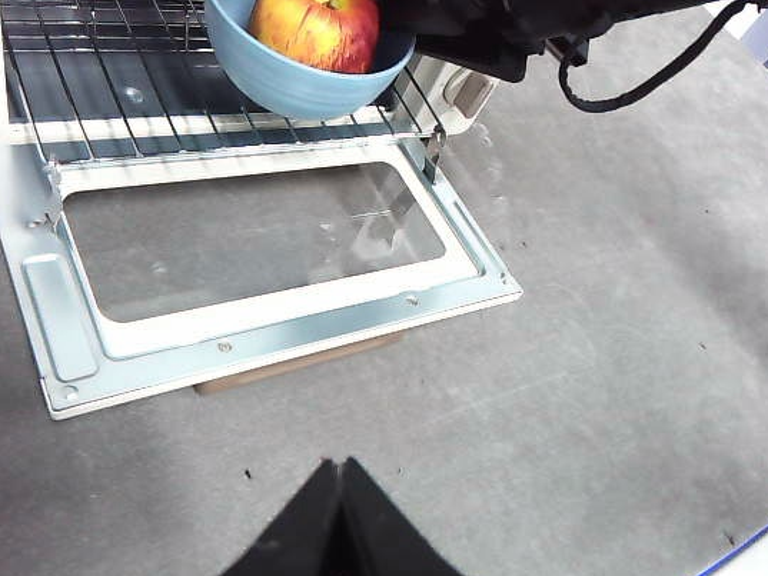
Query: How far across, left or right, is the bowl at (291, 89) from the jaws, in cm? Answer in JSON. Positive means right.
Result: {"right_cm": -2.8}
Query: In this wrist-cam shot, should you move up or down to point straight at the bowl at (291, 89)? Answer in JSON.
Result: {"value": "up"}
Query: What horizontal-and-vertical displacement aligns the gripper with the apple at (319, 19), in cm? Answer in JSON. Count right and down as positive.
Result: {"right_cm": -1.2, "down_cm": -9.9}
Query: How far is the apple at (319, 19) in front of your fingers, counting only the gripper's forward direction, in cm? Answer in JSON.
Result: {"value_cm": 26.6}
